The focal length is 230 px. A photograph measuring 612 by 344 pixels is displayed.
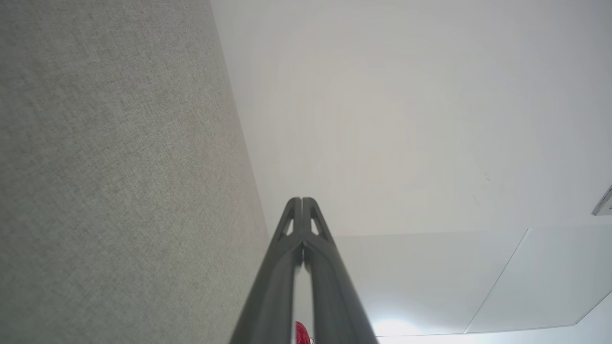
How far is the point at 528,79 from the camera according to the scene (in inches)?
16.76

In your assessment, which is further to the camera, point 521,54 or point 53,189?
point 521,54

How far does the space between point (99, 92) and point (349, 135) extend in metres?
0.438

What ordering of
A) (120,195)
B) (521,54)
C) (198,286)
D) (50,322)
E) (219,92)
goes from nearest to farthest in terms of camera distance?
(50,322) < (120,195) < (198,286) < (219,92) < (521,54)

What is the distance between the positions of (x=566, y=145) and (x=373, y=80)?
1.499 feet

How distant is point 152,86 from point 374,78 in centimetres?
39.1

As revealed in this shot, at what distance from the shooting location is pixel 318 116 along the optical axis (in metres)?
0.497

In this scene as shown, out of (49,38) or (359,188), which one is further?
(359,188)

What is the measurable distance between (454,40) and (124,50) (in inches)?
19.63

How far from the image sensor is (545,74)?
0.419m

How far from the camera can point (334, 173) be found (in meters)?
0.562

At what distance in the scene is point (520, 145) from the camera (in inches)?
19.24

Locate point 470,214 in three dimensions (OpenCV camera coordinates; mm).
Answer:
(426, 84, 595)

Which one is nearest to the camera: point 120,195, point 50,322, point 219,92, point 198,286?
point 50,322

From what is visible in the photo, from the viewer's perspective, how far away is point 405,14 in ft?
1.331

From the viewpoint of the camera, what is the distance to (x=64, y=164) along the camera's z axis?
118 mm

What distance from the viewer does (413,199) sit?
1.906 ft

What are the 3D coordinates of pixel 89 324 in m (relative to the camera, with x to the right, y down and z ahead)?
(-0.125, 0.083, 0.127)

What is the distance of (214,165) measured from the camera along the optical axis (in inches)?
11.12

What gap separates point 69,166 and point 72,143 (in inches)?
0.50

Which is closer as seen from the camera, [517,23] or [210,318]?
[210,318]

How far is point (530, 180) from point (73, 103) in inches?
30.53

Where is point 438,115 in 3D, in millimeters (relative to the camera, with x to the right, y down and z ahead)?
(272, -135, 474)
